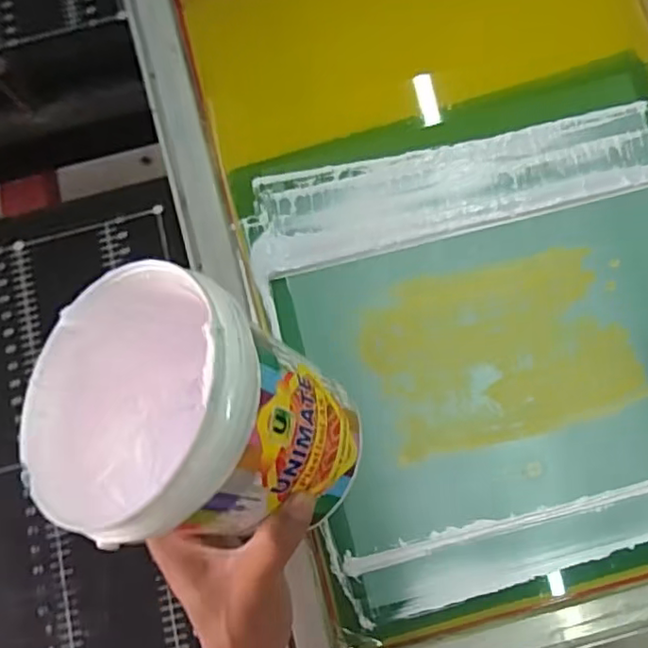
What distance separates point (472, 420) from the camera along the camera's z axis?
475 millimetres

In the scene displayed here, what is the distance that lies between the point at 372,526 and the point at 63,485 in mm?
245

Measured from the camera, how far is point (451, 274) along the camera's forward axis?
1.665 ft

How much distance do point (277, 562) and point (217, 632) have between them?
0.195 feet

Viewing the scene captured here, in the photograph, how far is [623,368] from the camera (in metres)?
0.464

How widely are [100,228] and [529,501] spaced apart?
0.550 m

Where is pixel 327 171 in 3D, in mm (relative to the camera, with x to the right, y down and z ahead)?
(11, -123, 559)

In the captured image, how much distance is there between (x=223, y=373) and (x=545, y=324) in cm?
32.3

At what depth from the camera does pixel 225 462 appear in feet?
0.868

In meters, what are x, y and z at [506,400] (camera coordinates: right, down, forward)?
(0.153, 0.064, 0.474)

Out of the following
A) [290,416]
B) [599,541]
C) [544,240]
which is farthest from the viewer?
[544,240]

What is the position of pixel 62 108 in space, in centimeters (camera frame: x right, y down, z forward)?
(-28.3, -22.8, 82.3)

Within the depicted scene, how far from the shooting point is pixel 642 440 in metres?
0.443

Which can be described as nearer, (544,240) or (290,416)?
(290,416)

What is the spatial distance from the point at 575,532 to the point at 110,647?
455 mm

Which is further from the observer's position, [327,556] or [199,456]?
[327,556]

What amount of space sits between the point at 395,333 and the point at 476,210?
0.128 m

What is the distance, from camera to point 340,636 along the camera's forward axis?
1.471 ft

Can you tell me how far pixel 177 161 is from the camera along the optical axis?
54.3 cm

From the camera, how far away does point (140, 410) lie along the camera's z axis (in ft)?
1.184

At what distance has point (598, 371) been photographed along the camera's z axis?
0.468m

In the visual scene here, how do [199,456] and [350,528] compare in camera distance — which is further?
[350,528]

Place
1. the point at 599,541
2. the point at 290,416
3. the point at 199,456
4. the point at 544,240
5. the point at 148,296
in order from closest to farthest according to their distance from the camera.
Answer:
the point at 199,456 < the point at 290,416 < the point at 148,296 < the point at 599,541 < the point at 544,240
